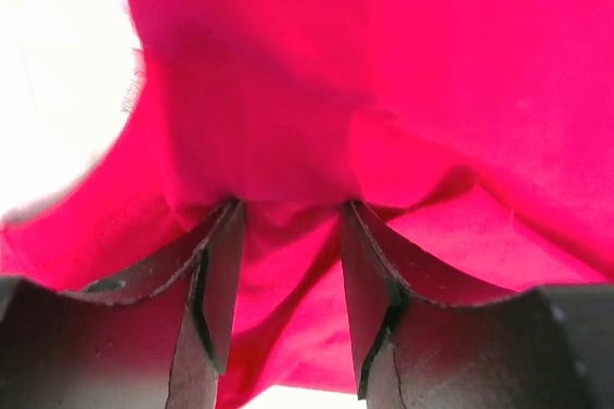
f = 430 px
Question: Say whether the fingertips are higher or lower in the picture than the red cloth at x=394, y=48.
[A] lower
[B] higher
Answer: A

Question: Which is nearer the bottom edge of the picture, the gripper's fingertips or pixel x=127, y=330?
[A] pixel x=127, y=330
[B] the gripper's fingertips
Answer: A

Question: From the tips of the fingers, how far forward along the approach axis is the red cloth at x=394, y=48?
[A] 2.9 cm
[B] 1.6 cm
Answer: B

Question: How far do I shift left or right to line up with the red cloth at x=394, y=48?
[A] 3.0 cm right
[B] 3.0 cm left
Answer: A

